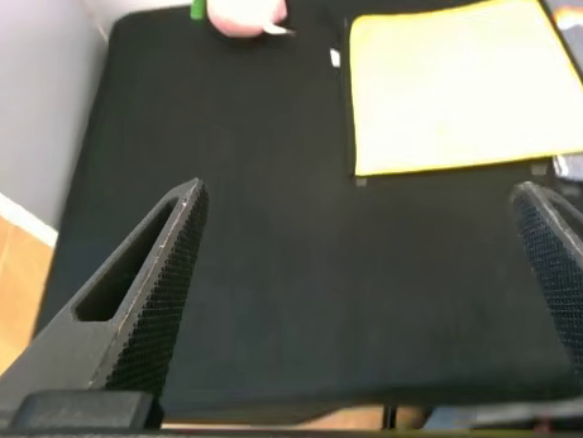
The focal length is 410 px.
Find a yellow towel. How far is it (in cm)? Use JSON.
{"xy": [471, 96], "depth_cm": 50.9}
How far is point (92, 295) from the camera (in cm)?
8.2
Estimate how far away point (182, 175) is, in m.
0.497
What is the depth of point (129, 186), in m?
0.494
